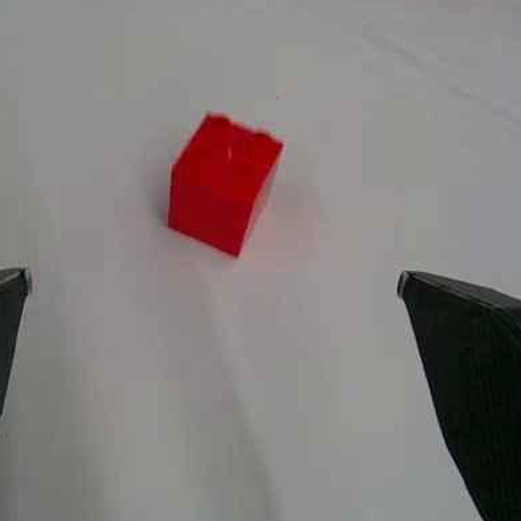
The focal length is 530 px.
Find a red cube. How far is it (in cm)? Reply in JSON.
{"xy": [225, 181], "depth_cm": 18.4}
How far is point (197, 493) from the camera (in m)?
0.159
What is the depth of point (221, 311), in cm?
19.7
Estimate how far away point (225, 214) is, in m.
0.192
